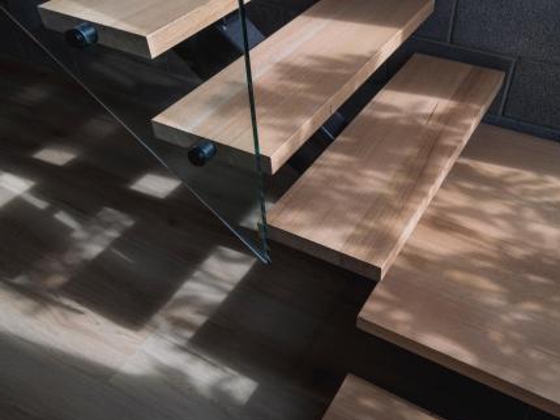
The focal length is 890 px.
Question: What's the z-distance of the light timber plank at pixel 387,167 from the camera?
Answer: 238.2 cm.

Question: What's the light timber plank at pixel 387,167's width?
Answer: 29.2 cm.

